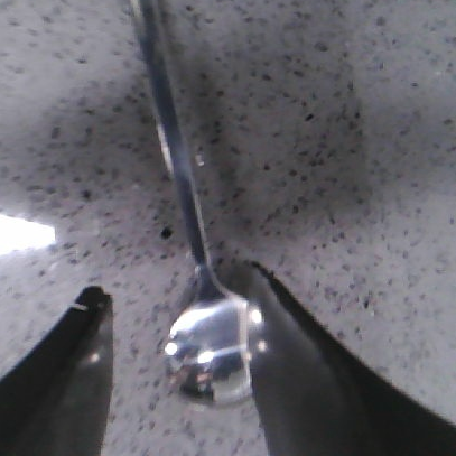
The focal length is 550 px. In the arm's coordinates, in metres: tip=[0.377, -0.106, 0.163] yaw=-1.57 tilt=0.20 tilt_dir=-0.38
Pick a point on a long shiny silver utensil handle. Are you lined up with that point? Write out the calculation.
Long shiny silver utensil handle: pixel (180, 156)
Where the gripper would land: (172, 245)
Gap right in the image: about 0.003 m
Gap up in the image: about 0.028 m
Image right, in the arm's axes = (cos(yaw), sin(yaw)) = (cos(-1.57), sin(-1.57)) = (0.001, -1.000)
Image up, in the arm's axes = (-sin(yaw), cos(yaw)) = (1.000, 0.001)
Move = gap right * image right + gap up * image up = 0.003 * (0.001, -1.000) + 0.028 * (1.000, 0.001) = (0.028, -0.003) m
Target = tip + move = (0.377, -0.106) + (0.028, -0.003) = (0.405, -0.109) m
Distance to move = sqrt(0.028^2 + (-0.003)^2) = 0.028 m
Lined up (within 0.02 m)? 0.028 >= 0.02, so no
